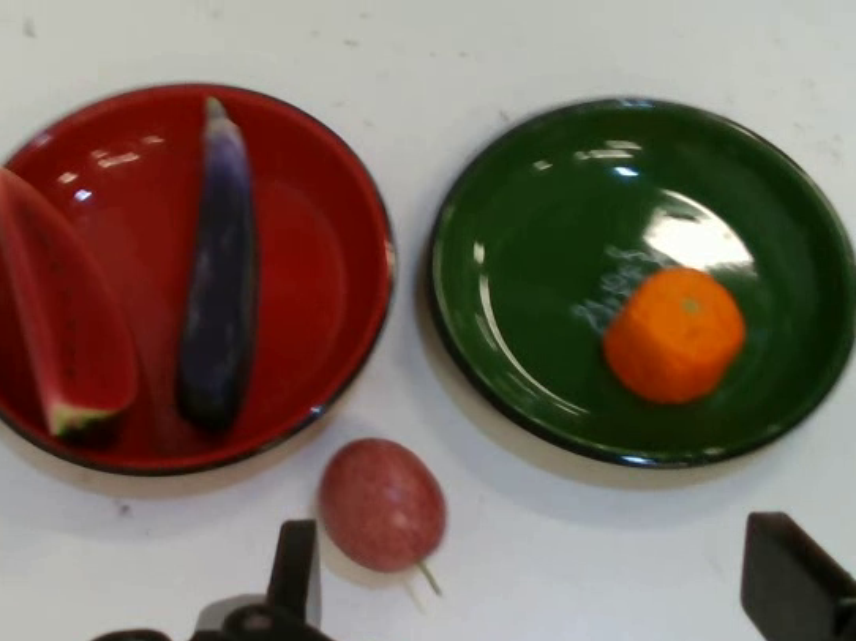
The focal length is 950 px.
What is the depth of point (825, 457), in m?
0.49
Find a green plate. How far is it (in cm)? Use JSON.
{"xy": [523, 316], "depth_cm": 53.2}
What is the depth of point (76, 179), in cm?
57.5
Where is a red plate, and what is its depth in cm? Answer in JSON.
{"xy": [318, 236], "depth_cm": 55.9}
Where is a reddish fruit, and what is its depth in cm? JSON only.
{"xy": [382, 506], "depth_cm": 43.6}
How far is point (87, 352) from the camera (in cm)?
47.5
